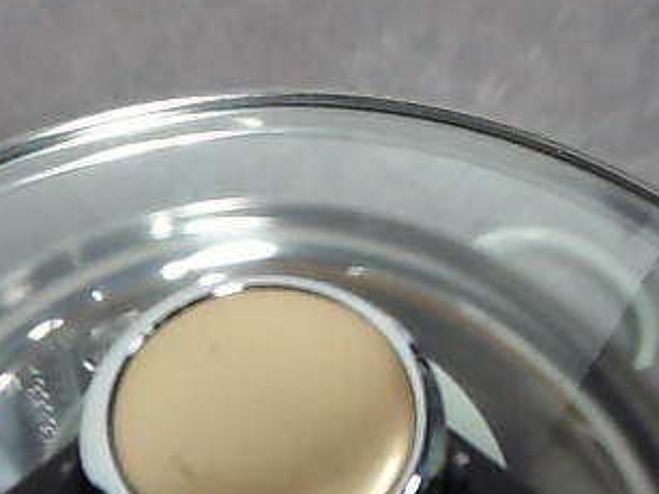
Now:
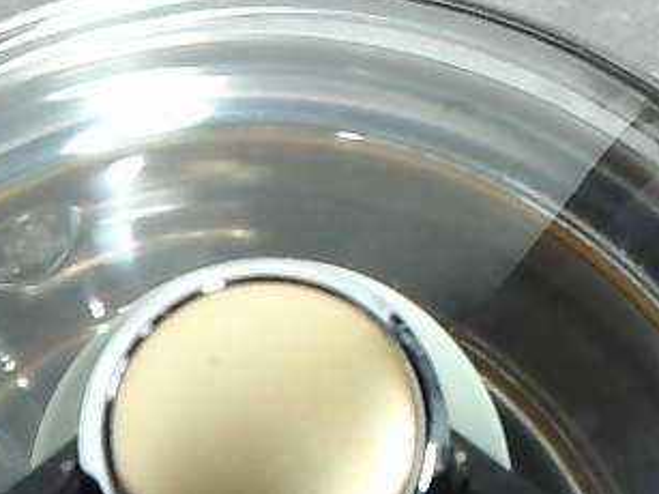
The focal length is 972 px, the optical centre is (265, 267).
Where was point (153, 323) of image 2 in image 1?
moved
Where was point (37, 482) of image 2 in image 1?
on the gripper
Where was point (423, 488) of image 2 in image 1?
moved
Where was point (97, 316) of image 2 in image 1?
hidden
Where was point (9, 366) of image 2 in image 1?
hidden
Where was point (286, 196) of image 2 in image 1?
hidden
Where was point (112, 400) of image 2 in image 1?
moved
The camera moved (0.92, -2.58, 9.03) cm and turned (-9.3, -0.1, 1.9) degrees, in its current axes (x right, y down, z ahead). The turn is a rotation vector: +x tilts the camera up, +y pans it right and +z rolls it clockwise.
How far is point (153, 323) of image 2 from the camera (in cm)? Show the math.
Match in image 1: it moved, so can't triangulate
Depth ≈ 11.7 cm
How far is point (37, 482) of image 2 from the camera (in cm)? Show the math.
Match in image 1: it moves with the camera, so can't triangulate
Depth ≈ 11.3 cm
